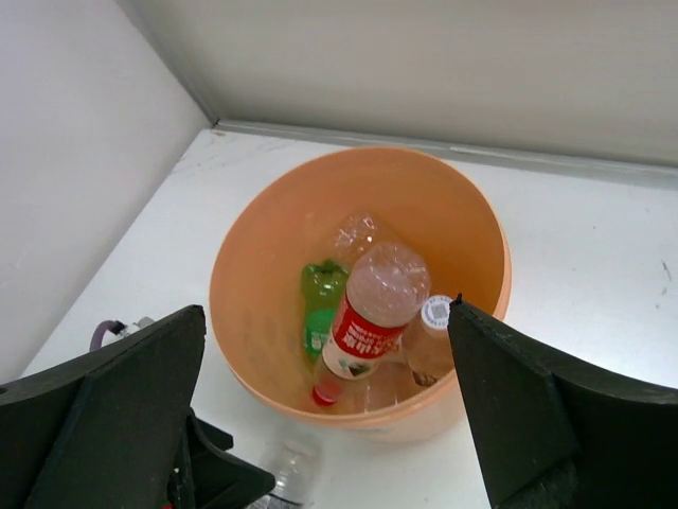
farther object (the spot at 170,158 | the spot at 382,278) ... the spot at 170,158
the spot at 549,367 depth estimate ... 8.6 centimetres
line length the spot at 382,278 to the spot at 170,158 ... 69.4 centimetres
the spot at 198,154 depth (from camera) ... 84.7 centimetres
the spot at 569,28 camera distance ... 47.5 centimetres
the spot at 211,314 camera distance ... 32.5 centimetres
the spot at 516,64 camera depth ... 53.9 centimetres
